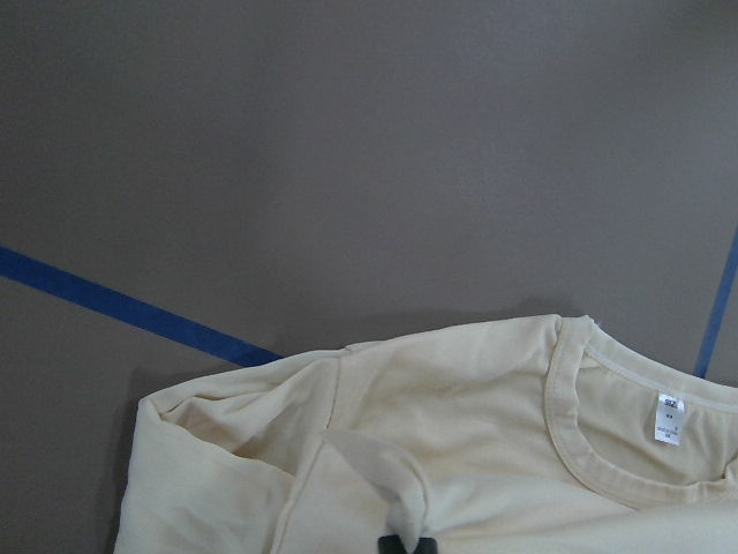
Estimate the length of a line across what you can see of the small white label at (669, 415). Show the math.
Real size ~ 2.5 cm
Endpoints: (666, 441), (672, 397)
Size in the image = sqrt((672 - 666)**2 + (441 - 397)**2) = 44 px
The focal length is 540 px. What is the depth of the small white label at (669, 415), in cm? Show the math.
Distance = focal length * real size / size in the image = 540 * 2.5 / 44 = 30.7 cm
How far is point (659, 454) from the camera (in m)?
0.301
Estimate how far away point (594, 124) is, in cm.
29.0
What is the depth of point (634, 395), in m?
0.298
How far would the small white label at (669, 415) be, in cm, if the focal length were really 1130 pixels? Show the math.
Distance = focal length * real size / size in the image = 1130 * 2.5 / 44 = 64.2 cm
